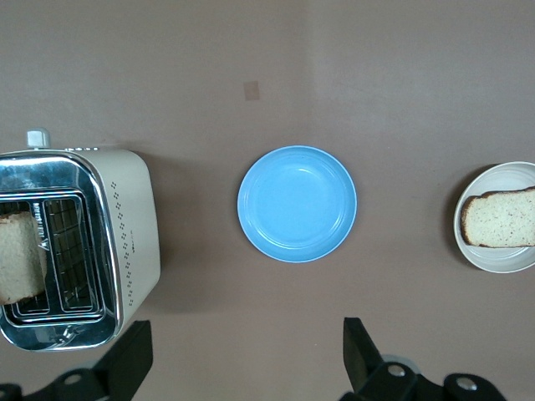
- The beige plate @ x=495, y=261 stays where it is. Does the toaster need to be moved left or right to reach it?
- right
- Is the blue plate @ x=297, y=205 too wide for a parallel gripper with a 10 in stroke?
- no
- camera-relative depth of the beige plate @ x=495, y=261 versus the toaster: farther or closer?
- farther
